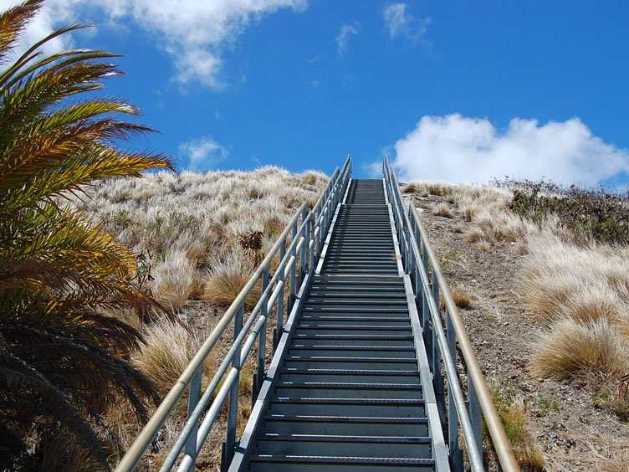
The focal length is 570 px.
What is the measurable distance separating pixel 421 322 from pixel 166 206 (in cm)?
1358

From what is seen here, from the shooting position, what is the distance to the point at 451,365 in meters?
4.24

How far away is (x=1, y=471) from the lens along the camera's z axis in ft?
15.8

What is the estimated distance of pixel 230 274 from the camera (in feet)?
34.8

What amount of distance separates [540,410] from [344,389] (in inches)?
88.2

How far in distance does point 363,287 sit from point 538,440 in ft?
13.8

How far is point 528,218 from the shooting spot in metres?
16.8

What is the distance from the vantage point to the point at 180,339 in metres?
7.99

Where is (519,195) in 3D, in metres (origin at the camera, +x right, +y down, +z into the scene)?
(6.97, -1.38, 19.40)

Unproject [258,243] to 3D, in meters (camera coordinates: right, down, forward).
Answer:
(-1.24, 0.18, 12.53)

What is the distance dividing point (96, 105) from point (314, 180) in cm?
2462

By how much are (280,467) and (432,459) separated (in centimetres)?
131

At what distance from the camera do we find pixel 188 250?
12918mm

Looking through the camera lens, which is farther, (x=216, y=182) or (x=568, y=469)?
(x=216, y=182)

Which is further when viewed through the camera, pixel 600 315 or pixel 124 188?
pixel 124 188

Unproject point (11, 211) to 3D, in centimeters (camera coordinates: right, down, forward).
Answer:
(-262, -21, 493)

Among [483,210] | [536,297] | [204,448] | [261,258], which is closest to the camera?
[204,448]

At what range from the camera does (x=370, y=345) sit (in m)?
7.54

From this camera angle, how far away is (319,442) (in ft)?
17.4

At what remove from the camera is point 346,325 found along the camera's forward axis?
7.89m

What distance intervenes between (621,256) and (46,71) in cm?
1167

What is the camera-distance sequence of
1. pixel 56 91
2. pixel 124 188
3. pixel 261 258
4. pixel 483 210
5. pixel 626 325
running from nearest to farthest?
pixel 56 91 → pixel 626 325 → pixel 261 258 → pixel 483 210 → pixel 124 188

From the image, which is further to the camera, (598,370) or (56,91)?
(598,370)
